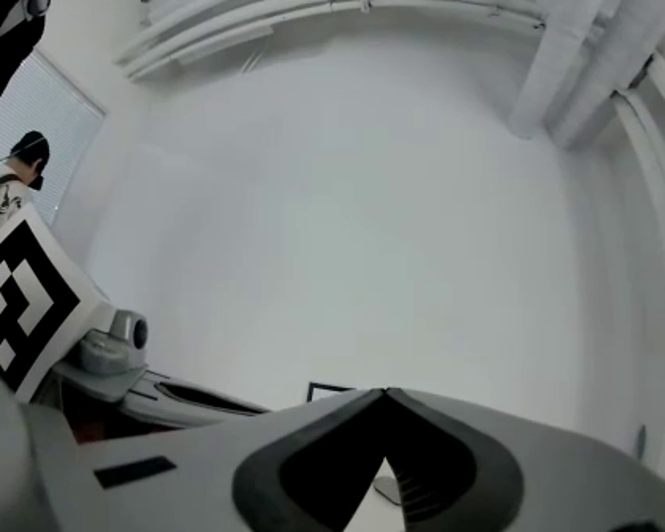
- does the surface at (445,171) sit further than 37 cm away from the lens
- yes
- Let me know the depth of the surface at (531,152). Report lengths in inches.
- approx. 28.0 in
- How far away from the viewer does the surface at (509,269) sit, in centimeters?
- approx. 63.6 cm
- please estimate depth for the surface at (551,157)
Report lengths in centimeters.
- approx. 68.0 cm
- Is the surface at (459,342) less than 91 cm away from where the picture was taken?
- yes
